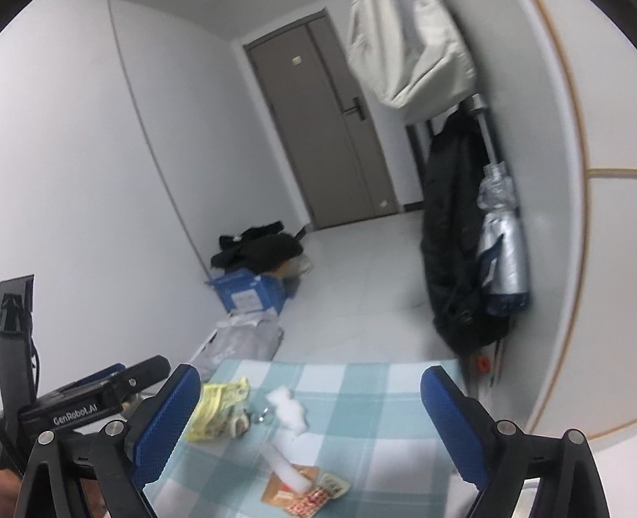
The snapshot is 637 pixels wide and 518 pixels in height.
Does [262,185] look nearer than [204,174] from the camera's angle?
No

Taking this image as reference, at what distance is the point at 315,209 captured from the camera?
2647 millimetres

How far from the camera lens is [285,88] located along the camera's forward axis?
218.6 cm

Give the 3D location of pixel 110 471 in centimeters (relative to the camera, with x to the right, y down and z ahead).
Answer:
(-5.1, 5.0, 3.9)

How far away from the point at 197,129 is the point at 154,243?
2.759ft

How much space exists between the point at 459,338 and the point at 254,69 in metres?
2.685

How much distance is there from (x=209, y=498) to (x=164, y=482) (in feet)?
0.317

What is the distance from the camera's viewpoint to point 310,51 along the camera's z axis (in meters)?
1.972

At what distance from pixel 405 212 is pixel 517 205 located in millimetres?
2114

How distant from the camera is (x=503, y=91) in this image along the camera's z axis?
25.8 centimetres

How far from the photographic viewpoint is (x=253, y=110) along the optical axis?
221.2 cm

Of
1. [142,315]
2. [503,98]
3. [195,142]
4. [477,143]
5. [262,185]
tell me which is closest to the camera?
[503,98]

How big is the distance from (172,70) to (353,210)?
1.909 meters

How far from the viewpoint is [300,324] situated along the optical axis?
4.435 feet

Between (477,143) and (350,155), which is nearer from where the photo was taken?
(477,143)

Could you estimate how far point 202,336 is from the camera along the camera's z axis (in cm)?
130.5

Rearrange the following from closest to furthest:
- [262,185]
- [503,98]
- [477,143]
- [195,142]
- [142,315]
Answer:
1. [503,98]
2. [477,143]
3. [142,315]
4. [195,142]
5. [262,185]

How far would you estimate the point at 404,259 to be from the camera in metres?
1.604

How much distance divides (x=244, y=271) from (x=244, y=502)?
1142 mm

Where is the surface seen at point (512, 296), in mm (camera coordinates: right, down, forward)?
(279, 46, 333)

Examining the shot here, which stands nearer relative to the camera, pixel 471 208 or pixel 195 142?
pixel 471 208

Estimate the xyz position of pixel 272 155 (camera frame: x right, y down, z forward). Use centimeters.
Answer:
(-40.3, -93.4, 240.1)

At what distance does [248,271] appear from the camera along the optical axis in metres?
1.329
